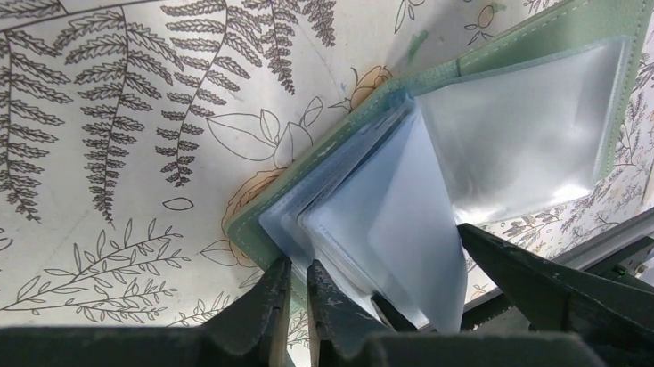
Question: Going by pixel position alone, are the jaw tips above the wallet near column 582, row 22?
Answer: no

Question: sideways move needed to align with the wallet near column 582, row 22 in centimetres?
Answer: right: 10 cm

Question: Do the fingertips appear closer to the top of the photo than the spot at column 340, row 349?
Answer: yes

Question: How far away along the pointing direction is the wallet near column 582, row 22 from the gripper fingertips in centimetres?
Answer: about 6 cm

